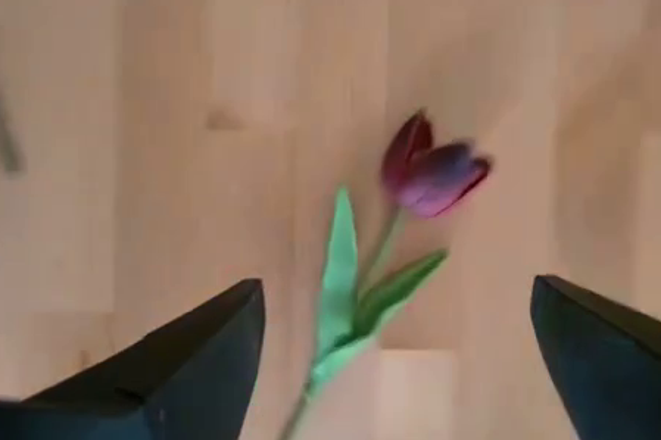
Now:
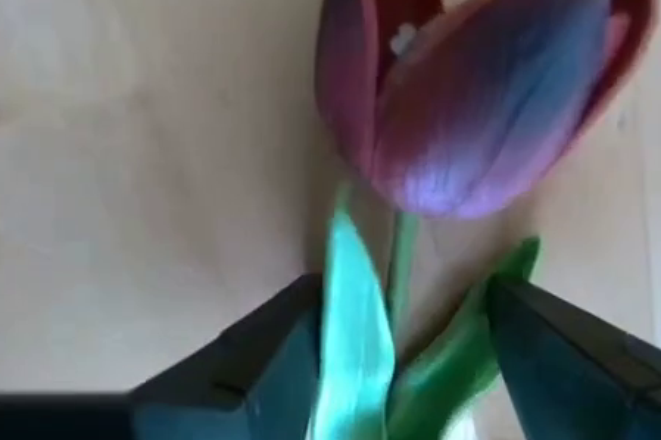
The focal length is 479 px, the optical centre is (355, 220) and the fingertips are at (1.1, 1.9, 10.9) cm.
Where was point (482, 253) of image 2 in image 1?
[425, 246]
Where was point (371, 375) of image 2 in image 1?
[352, 269]
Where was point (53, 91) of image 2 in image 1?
[260, 120]
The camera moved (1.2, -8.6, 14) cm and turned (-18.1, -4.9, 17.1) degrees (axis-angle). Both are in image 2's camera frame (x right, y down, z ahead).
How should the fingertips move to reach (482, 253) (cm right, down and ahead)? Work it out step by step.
In image 1: (425, 246)
Lens distortion: small
With the camera's turn undone = (425, 246) rotated by (18.1, 4.9, -17.1) degrees = (452, 63)
Disparity in y = 63 - 253 = -190 px
Pixels from centre = 63 - 220 = -157 px
Depth = (focal length * move down - pixels from centre * move ahead) / disparity = (479 * (-8.6) - (-157) * 14) / (-190) = (-4119.4 - (-2198)) / (-190) = -1921.4 / (-190) = 10.1 cm
Right of the camera = (x - centre x) * depth / focal length = (482 - 355) * 10.1 / 479 = 2.7 cm
Down from the camera = (y - centre y) * depth / focal length = (253 - 220) * 10.1 / 479 = 0.7 cm
Offset = (right, down, depth) - fingertips = (2.7, 0.7, 10.1) - (1.1, 1.9, 10.9) = (1.6, -1.2, -0.8) cm
Between the fingers? maybe
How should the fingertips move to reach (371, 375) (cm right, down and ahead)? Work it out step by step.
In image 1: (352, 269)
Lens distortion: small
With the camera's turn undone = (352, 269) rotated by (18.1, 4.9, -17.1) degrees = (385, 110)
Disparity in y = 110 - 375 = -265 px
Pixels from centre = 110 - 220 = -110 px
Depth = (focal length * move down - pixels from centre * move ahead) / disparity = (479 * (-8.6) - (-110) * 14) / (-265) = (-4119.4 - (-1540)) / (-265) = -2579.4 / (-265) = 9.7 cm
Right of the camera = (x - centre x) * depth / focal length = (371 - 355) * 9.7 / 479 = 0.3 cm
Down from the camera = (y - centre y) * depth / focal length = (375 - 220) * 9.7 / 479 = 3.1 cm
Offset = (right, down, depth) - fingertips = (0.3, 3.1, 9.7) - (1.1, 1.9, 10.9) = (-0.8, 1.2, -1.2) cm
Between the fingers? yes
